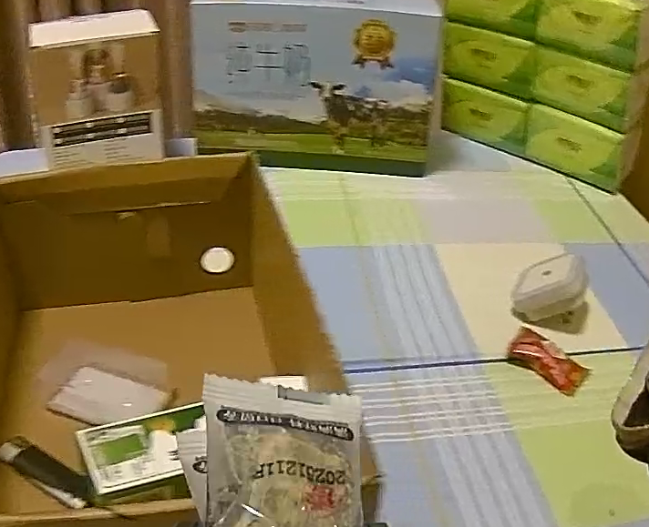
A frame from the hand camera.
How far from the white product box at (x=99, y=90) is point (x=239, y=98)? If something is missing from the image, reply not visible. -> about 0.16 metres
Where in the image can you see a milk carton case? If something is missing from the image, reply not visible. -> (x=314, y=76)
Please determine whether point (x=151, y=111) is closer to the camera than the small white lidded container. If something is missing from the image, reply not visible. -> nope
Depth reading at point (x=348, y=453)? -> about 0.15 metres
Is a green-white carton in the frame? -> yep
